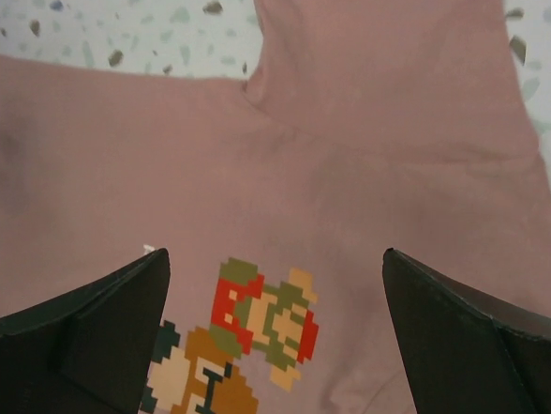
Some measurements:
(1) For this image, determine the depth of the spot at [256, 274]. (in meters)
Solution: Roughly 0.303 meters.
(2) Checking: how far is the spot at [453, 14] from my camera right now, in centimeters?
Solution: Depth: 24.7 centimeters.
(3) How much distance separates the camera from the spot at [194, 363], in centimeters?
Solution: The spot at [194, 363] sits about 32.6 centimeters away.
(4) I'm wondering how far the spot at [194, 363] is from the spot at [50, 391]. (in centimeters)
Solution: approx 27.6 centimeters
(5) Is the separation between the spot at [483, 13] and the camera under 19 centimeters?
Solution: No
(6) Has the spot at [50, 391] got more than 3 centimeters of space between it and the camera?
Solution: Yes
